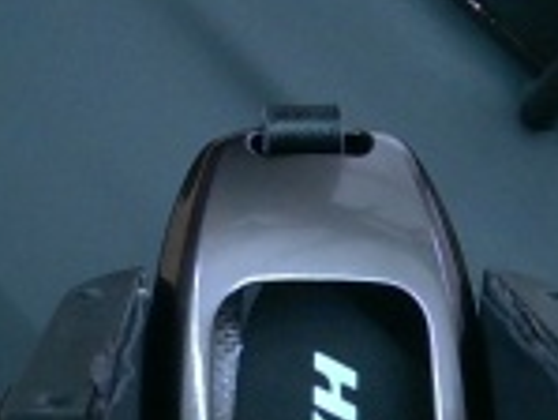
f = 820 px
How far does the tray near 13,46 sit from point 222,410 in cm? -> ~14.6 centimetres
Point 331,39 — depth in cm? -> Approximately 20.9 centimetres.
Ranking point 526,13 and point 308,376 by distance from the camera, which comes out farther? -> Farther: point 526,13
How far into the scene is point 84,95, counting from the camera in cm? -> 20.2 centimetres from the camera.
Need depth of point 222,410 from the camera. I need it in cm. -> 8.7 centimetres, roughly.
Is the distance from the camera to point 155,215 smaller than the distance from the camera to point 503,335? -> No.
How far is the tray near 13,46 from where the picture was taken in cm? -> Approximately 20.4 centimetres.
